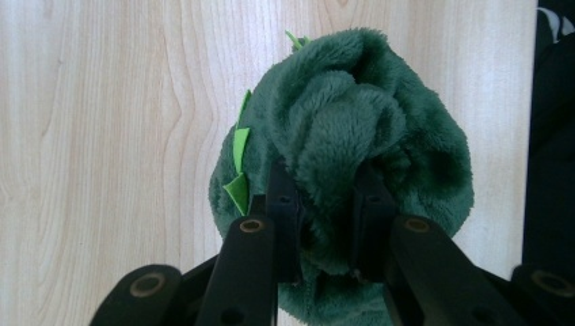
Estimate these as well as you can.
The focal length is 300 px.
Prompt: What is the distance between the camera and the plush toy at (353, 122)?
Response: The plush toy at (353, 122) sits about 8.1 cm away.

